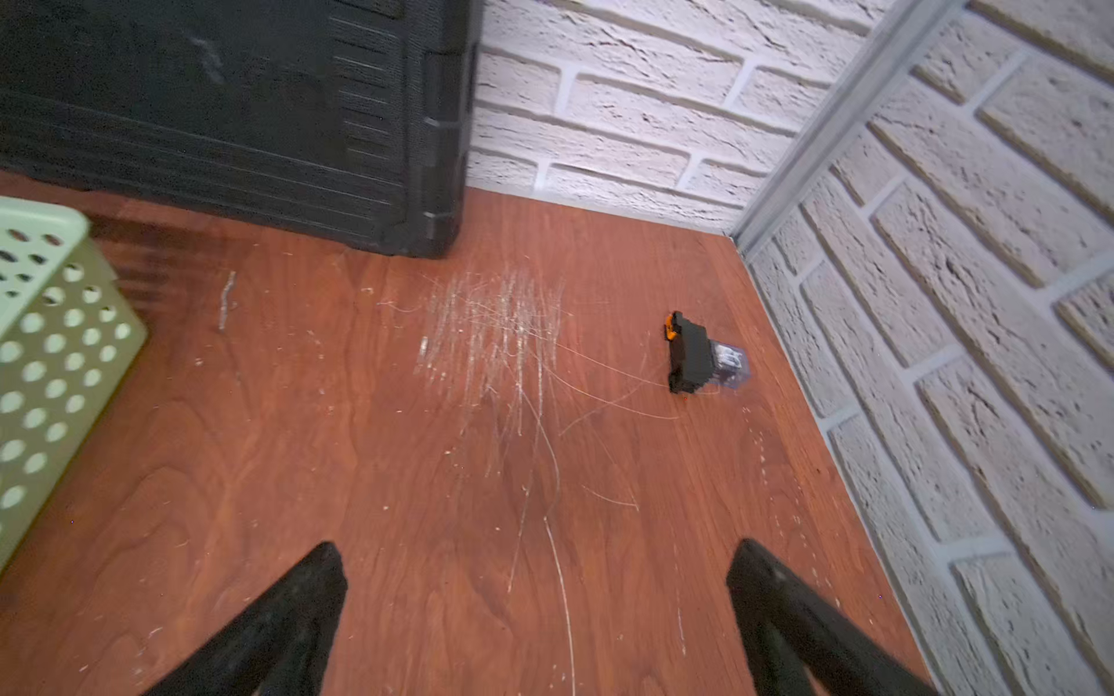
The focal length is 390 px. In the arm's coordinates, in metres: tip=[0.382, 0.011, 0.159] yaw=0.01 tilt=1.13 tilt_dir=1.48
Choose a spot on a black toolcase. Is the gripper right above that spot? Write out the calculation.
Black toolcase: at (241, 108)
Going straight down, the gripper lands at: (484, 620)
Offset right in the image ≈ -0.184 m
Offset up in the image ≈ 0.236 m
Image right, in the arm's axes = (cos(yaw), sin(yaw)) = (cos(0.01), sin(0.01)) = (1.000, 0.010)
Image up, in the arm's axes = (-sin(yaw), cos(yaw)) = (-0.010, 1.000)
Move = offset right × image right + offset up × image up = -0.184 × (1.000, 0.010) + 0.236 × (-0.010, 1.000) = (-0.186, 0.234) m
Target = tip + move = (0.382, 0.011) + (-0.186, 0.234) = (0.196, 0.245) m
Length of the move = √((-0.186)² + 0.234²) = 0.299 m
Lined up (within 0.02 m)? 0.299 ≥ 0.02, so no
